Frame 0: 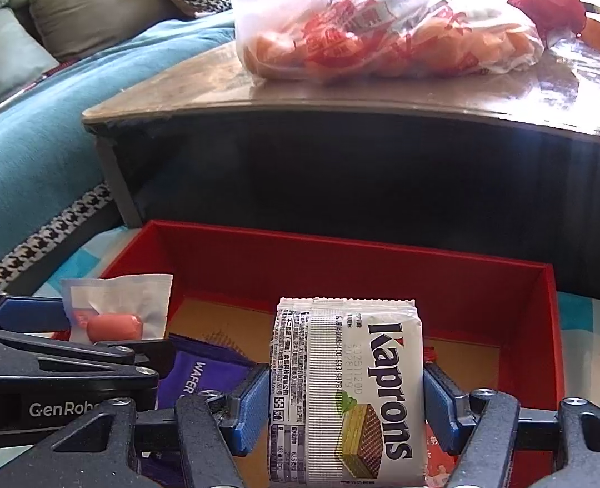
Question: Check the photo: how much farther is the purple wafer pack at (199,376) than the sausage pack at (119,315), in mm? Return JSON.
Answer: {"answer_mm": 51}

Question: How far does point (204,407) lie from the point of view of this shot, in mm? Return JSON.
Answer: {"answer_mm": 87}

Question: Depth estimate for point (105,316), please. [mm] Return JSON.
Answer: {"answer_mm": 197}

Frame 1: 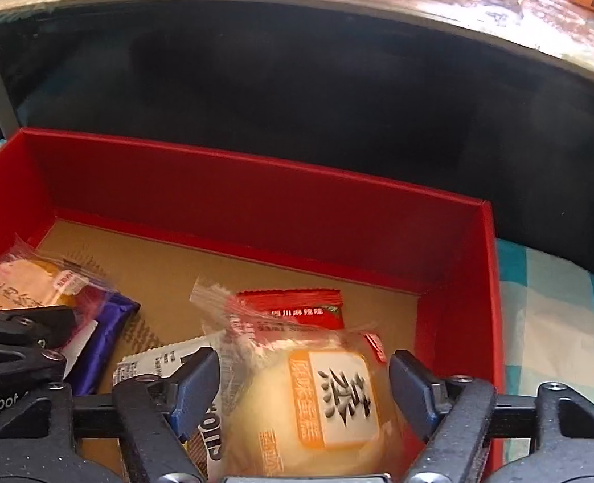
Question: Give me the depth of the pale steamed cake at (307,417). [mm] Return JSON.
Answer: {"answer_mm": 124}

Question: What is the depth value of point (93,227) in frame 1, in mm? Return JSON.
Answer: {"answer_mm": 258}

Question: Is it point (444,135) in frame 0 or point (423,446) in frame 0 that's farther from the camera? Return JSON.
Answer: {"answer": "point (444,135) in frame 0"}

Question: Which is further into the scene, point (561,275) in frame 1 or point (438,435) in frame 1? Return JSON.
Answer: {"answer": "point (561,275) in frame 1"}

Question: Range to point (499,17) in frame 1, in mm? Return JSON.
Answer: {"answer_mm": 191}

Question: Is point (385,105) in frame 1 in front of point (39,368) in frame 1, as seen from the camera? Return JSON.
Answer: {"answer": false}

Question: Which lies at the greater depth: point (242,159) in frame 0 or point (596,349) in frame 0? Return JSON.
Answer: {"answer": "point (242,159) in frame 0"}

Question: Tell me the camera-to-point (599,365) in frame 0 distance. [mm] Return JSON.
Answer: {"answer_mm": 206}

